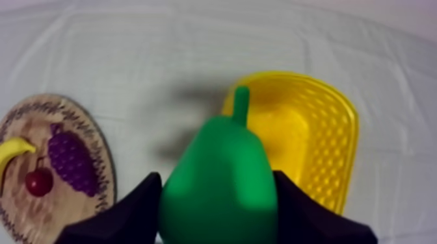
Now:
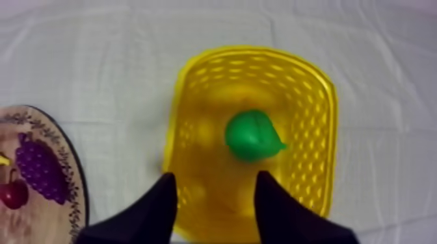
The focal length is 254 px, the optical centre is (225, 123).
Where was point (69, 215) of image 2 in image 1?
[96, 207]
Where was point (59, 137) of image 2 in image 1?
[93, 131]
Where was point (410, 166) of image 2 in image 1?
[410, 186]
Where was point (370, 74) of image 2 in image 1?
[385, 101]
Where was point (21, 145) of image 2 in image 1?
[53, 136]
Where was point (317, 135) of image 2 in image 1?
[337, 154]
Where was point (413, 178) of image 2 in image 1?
[411, 197]
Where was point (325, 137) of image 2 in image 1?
[343, 157]
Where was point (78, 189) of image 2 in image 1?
[108, 183]
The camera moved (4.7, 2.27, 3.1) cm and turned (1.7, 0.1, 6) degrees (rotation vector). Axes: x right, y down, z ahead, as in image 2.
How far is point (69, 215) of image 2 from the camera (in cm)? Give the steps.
In image 1: (96, 207)
Lens distortion: too large to triangulate
Depth by eye ≈ 30.8 cm
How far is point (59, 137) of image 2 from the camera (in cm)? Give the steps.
In image 1: (93, 131)
Lens distortion: too large to triangulate
Depth by eye ≈ 32.0 cm
